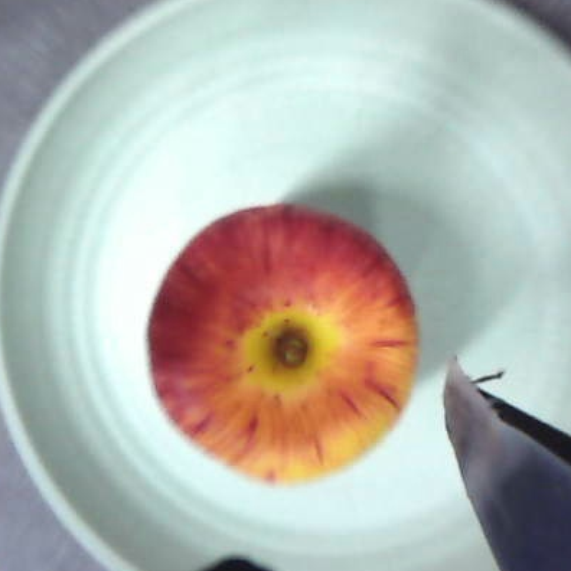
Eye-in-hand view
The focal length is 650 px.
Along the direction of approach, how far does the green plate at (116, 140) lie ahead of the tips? approximately 9.9 centimetres
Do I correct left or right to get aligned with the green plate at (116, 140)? left
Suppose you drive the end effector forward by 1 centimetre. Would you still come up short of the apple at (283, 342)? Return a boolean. true
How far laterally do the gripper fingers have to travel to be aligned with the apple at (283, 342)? right: 1.4 centimetres
